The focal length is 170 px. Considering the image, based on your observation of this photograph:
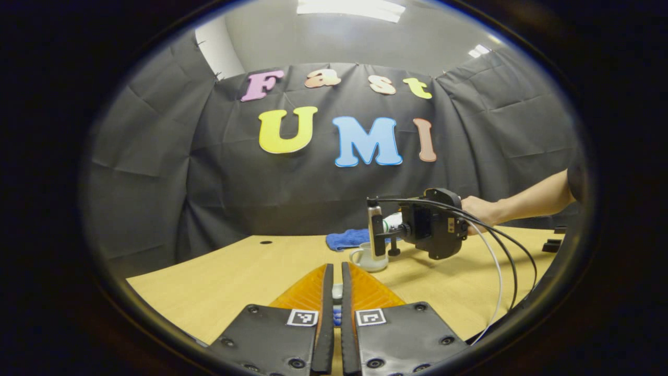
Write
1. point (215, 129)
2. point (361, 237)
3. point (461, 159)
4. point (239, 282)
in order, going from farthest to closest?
1. point (461, 159)
2. point (215, 129)
3. point (361, 237)
4. point (239, 282)

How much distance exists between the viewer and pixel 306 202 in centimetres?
81.8

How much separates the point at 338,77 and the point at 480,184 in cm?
127.6

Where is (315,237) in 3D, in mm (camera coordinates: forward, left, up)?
(808, 109, -261)

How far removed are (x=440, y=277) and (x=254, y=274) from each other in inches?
18.04

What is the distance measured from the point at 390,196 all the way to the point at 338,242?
1.325 feet

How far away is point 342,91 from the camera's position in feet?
2.869

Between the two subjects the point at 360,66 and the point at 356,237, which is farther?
the point at 360,66

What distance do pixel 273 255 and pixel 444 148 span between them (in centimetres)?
115.8

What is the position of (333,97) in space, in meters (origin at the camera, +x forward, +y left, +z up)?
(0.865, 0.022, 0.634)

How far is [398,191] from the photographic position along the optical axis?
854 millimetres

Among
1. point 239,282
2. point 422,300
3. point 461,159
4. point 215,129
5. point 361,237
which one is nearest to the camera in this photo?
point 422,300

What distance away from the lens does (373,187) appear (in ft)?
2.770

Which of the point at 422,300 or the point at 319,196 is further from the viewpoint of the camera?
the point at 319,196

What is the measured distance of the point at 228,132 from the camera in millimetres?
751

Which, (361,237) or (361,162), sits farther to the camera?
(361,162)

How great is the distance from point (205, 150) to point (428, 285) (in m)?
1.155

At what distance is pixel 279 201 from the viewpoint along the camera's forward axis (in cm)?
80.4

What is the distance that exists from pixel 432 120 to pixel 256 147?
1104 mm

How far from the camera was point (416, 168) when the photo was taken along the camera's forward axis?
34.45 inches

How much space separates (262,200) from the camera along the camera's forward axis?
2.601ft

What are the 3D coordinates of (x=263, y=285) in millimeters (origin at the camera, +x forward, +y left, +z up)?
(301, 169, -246)

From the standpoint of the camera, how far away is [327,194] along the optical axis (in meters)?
0.826
